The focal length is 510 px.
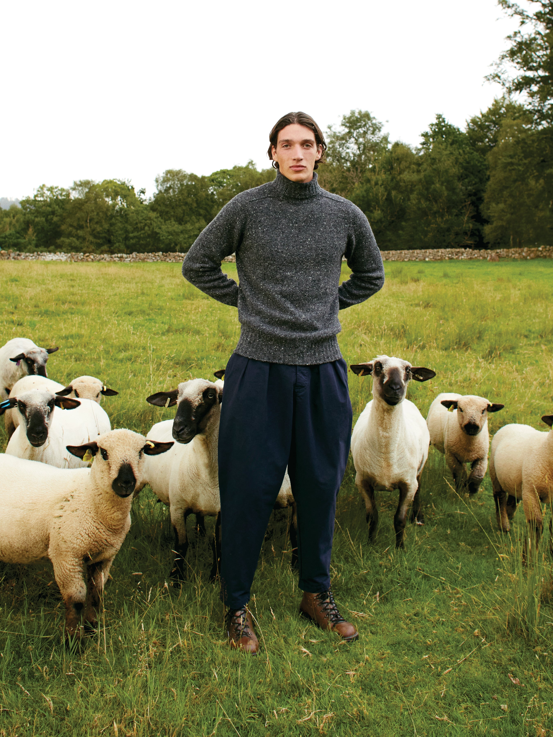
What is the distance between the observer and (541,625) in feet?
10.4

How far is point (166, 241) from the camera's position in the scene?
5831 centimetres

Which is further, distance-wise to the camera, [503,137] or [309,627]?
[503,137]

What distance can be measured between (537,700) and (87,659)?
246 cm

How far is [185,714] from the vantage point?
2549 millimetres

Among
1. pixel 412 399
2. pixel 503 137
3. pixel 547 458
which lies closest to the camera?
pixel 547 458

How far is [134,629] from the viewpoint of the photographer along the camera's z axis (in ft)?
9.87

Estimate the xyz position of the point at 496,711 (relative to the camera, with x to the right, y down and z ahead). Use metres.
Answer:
(1.16, 1.81, 2.68)

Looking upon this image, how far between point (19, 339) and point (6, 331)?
12.8ft

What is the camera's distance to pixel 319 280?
298 cm

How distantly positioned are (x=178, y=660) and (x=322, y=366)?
187 centimetres

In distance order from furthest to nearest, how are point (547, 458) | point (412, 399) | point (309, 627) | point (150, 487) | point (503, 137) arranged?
point (503, 137), point (412, 399), point (150, 487), point (547, 458), point (309, 627)

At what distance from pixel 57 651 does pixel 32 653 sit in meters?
0.14

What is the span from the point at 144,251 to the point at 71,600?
59487 millimetres

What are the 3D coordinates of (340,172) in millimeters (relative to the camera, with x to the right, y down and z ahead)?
(7576, -23386, 60719)

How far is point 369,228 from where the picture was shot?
3215 millimetres

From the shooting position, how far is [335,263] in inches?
120

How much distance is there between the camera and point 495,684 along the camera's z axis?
9.34 ft

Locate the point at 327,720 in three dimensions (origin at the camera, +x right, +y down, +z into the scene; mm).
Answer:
(256, 1776, 2570)

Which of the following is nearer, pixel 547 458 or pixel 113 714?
pixel 113 714

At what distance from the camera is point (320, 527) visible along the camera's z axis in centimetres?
314

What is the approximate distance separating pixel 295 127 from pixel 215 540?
115 inches

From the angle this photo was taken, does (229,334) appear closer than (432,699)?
No
